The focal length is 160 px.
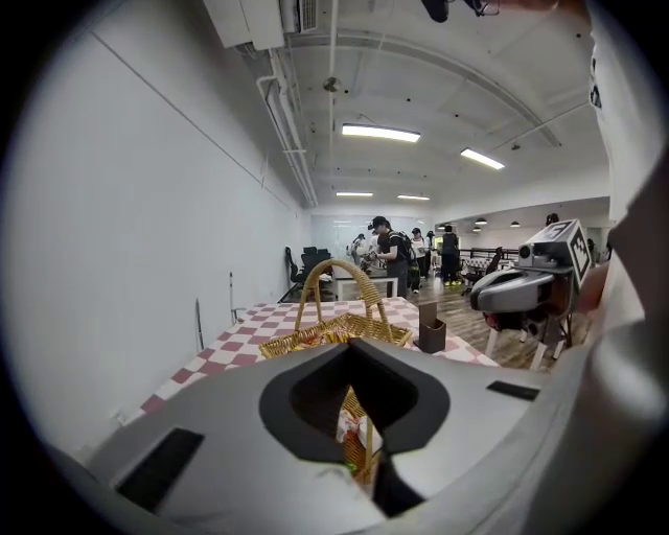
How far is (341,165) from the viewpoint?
426.7 centimetres

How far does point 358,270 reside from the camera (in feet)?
0.61

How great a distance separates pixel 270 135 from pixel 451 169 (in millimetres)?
4859

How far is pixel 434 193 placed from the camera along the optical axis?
4.84 metres

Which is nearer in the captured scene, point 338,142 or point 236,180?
point 236,180

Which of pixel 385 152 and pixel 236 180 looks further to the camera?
pixel 385 152

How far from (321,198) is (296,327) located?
17.233 feet

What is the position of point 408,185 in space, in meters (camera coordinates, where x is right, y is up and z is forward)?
(2.103, 2.600, 4.820)

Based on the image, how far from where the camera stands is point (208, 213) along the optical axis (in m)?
1.09

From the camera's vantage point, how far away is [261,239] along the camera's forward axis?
2270 millimetres

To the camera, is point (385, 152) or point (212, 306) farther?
point (385, 152)

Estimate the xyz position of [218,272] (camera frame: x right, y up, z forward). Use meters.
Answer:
(-1.217, -0.098, 1.266)

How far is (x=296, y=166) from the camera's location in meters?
2.70

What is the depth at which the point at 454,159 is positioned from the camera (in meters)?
3.29

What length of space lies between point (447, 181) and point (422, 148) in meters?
2.17

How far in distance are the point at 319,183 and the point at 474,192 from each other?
487.2cm

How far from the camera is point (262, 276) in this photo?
7.455 feet

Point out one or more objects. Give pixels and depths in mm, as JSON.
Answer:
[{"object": "basket", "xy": [332, 333], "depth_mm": 224}]
